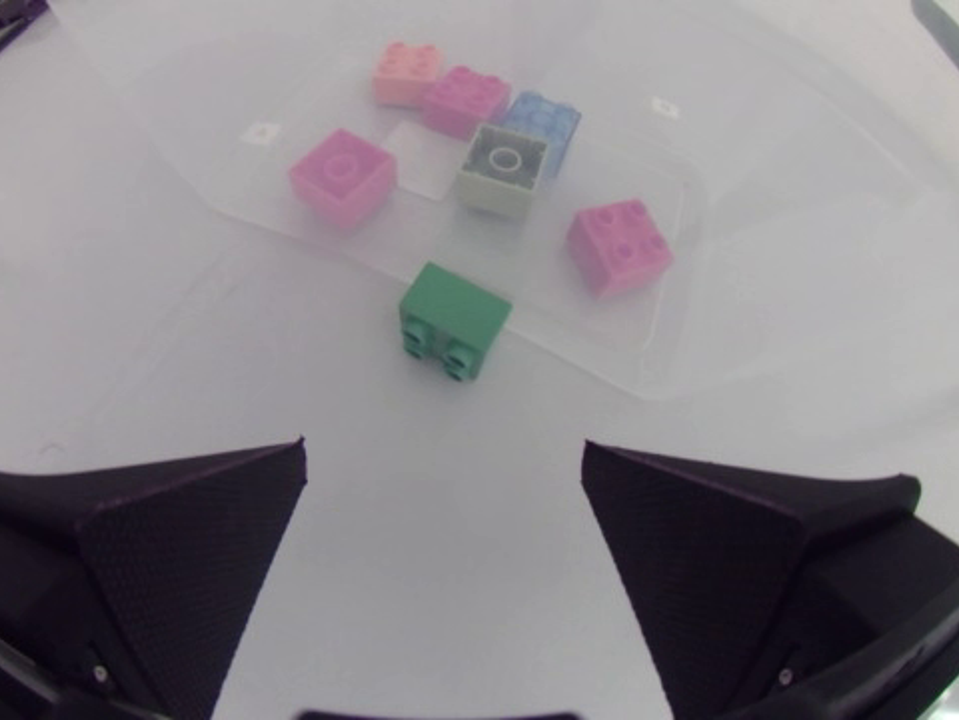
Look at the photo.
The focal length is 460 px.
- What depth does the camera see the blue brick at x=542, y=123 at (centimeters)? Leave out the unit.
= 18.6
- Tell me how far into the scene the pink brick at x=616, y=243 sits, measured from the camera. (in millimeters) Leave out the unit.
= 167
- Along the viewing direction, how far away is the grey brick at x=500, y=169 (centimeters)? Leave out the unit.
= 17.4
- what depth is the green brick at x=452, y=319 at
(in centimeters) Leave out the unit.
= 14.2
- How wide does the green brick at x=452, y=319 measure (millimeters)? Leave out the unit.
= 32
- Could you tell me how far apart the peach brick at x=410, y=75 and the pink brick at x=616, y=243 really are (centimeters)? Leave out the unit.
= 12.8
